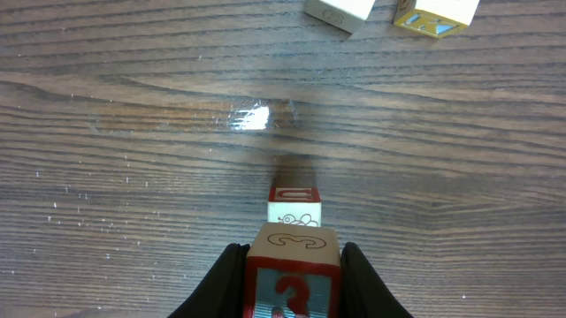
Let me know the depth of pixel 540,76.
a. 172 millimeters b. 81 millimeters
a
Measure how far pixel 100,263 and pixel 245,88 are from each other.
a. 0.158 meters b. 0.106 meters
a
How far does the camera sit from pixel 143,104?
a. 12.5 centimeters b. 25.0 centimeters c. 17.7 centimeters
c
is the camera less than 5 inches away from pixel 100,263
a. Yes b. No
b
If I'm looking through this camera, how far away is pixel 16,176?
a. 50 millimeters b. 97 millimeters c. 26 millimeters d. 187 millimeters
d
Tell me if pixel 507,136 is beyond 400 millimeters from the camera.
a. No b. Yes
a
